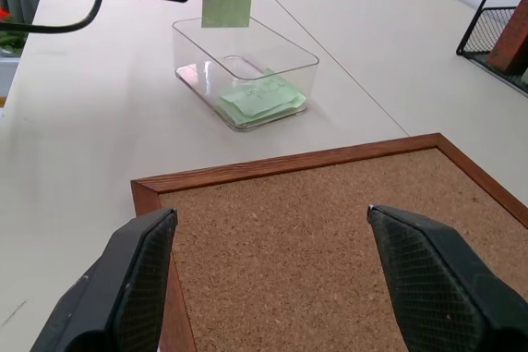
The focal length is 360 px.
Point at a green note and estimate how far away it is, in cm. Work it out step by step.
Position in the image: (226, 9)
Opposite edges: (202, 5), (250, 5)
Size in the image = 250 - 202 = 48 px
Actual size ≈ 4.7 cm
Distance = focal length * actual size / size in the image = 360 * 4.7 / 48 = 35.2 cm
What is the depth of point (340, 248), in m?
0.24
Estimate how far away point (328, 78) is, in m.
0.43
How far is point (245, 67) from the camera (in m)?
0.43
